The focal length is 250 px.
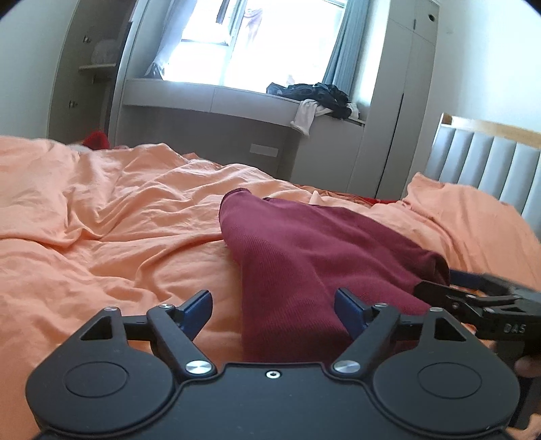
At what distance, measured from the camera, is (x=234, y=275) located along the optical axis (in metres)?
0.24

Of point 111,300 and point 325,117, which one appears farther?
point 325,117

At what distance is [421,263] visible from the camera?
0.22 m

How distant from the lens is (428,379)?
49 millimetres

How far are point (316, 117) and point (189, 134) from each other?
106.7 centimetres

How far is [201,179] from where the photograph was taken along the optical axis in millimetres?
555

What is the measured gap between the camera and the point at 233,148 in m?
2.14

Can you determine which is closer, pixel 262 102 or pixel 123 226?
pixel 123 226

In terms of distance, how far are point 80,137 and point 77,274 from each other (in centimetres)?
215.7

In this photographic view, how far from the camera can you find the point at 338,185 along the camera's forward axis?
1922mm

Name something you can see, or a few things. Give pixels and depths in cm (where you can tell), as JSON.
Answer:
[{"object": "orange bedsheet", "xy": [100, 237], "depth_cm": 31.8}, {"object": "padded grey headboard", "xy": [487, 166], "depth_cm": 93.1}, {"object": "grey window ledge", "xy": [216, 98]}]

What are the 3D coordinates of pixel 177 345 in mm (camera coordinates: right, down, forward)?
(-31, 35, 71)

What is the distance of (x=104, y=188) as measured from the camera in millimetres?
440

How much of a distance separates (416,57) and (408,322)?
2377 mm

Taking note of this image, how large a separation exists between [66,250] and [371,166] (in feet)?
6.61

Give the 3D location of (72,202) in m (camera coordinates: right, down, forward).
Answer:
(-0.381, -0.061, 0.361)

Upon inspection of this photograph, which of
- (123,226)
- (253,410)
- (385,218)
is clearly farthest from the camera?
(385,218)

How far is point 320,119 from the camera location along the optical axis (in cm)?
166.9
